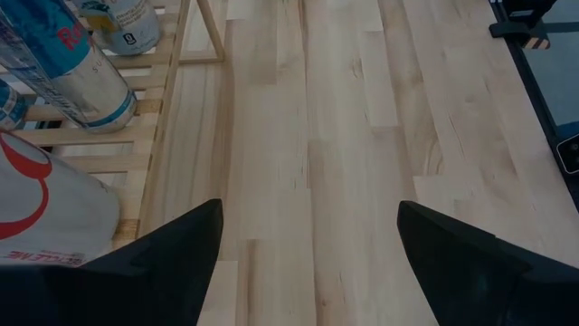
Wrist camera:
**Question:** How far forward until the jaws are level with the red-lettered can at (61, 207)?
**Answer:** Approximately 4.1 centimetres

**Question:** how far left or right do the fingers have to go to be in line with the red-lettered can at (61, 207)
**Answer:** Left by 13.3 centimetres

